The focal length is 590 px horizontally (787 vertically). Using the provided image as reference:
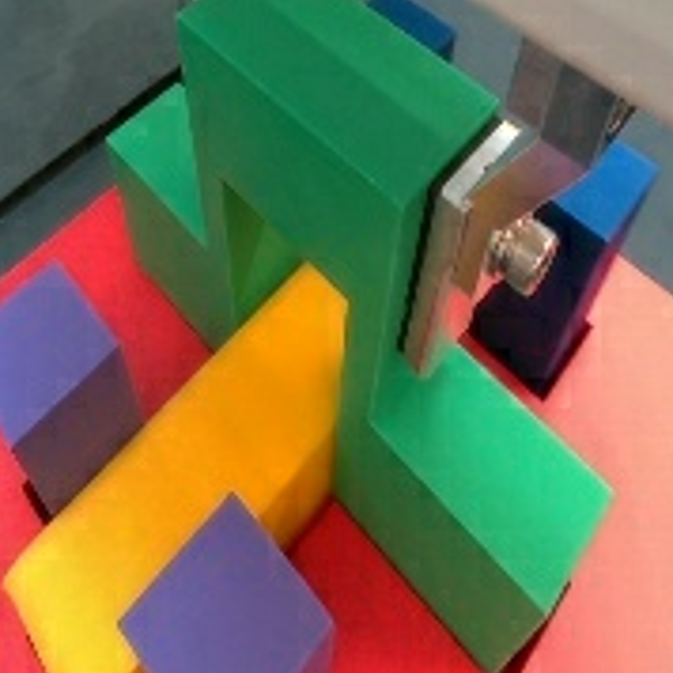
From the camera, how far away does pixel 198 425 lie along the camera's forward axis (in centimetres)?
15.6

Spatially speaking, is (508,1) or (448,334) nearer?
(508,1)

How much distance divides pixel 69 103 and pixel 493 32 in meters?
0.264

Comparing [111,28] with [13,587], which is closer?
[13,587]

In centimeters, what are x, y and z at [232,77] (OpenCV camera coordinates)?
(-2.1, -3.9, 11.9)

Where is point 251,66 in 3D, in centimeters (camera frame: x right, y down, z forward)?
(-1.7, -4.0, 11.7)

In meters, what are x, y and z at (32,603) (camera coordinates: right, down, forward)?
(-0.070, 0.046, 0.129)

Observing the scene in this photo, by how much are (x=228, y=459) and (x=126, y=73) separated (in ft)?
0.796

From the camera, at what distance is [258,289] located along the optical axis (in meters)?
0.180

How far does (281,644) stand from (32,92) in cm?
28.4

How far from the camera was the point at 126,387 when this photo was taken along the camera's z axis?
0.471 feet

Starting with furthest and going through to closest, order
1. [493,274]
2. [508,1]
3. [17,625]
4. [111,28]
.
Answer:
[111,28]
[17,625]
[493,274]
[508,1]

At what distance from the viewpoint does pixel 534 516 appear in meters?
0.136

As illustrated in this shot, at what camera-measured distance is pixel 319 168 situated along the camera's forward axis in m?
0.112

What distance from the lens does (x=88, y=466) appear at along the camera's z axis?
0.148m

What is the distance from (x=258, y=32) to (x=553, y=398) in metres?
0.135

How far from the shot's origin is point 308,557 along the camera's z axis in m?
0.173

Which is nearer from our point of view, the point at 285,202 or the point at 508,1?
the point at 508,1

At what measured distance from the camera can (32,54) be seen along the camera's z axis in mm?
300

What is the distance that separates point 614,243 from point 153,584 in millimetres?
145

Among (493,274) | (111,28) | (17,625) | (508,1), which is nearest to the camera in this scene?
(508,1)

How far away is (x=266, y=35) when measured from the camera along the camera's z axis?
0.122 metres

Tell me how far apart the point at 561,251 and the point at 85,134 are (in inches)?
10.16
